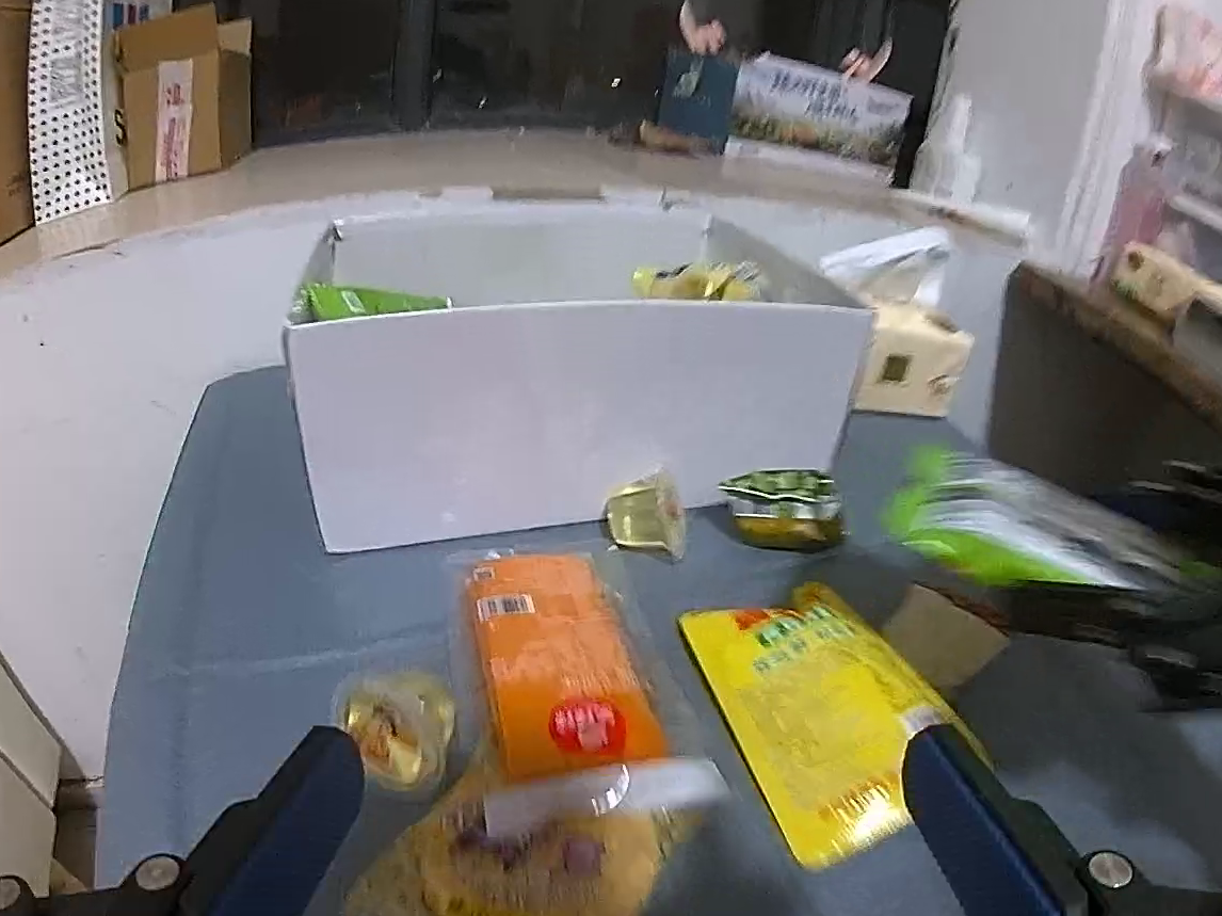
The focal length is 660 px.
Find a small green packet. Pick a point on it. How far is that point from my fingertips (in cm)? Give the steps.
Where the fingertips would meet: pixel (637, 711), depth ≈ 13.1 cm
Small green packet: pixel (785, 507), depth ≈ 32.2 cm
Forward = object depth - fingertip depth = 32.2 - 13.1 = 19.1 cm
Right of the fingertips ≈ 7.3 cm
Down from the fingertips ≈ -5.1 cm
Distance = √(forward² + right² + down²) = √(19.1² + 7.3² + (-5.1)²) = 21.1 cm
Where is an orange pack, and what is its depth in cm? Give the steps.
Position in the image: (561, 667)
Edges: (481, 677), (629, 647)
Span in pixels = √((629 - 481)² + (677 - 647)²) = 151 px
Physical span ≈ 5.8 cm
Distance = focal length × physical span / span in pixels = 660 × 5.8 / 151 = 25.4 cm
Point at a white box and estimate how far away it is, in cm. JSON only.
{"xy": [566, 411], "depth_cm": 29.2}
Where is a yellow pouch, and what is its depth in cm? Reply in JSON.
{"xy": [822, 720], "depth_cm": 23.5}
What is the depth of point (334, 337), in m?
0.232
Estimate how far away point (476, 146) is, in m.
0.653
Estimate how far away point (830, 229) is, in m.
0.550
